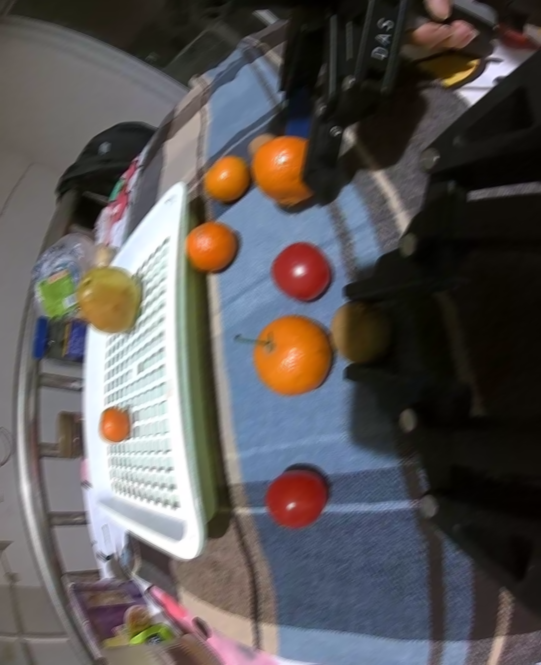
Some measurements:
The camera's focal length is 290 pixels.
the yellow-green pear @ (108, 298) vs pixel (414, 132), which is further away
The yellow-green pear @ (108, 298).
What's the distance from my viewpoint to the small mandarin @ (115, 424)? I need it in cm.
Approx. 24.3 cm.
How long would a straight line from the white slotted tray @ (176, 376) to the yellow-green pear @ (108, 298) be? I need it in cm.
Approx. 14.6 cm.
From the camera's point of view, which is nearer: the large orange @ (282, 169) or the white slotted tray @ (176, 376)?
The large orange.
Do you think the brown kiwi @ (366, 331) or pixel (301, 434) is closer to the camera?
The brown kiwi @ (366, 331).
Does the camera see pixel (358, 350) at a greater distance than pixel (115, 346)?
Nope.
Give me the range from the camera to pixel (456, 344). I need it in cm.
Approx. 10.3 cm.
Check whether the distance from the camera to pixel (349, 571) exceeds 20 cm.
Nope.
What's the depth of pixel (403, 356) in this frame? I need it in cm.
Approx. 11.9 cm.
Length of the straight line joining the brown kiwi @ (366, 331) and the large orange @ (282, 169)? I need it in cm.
Approx. 10.3 cm.
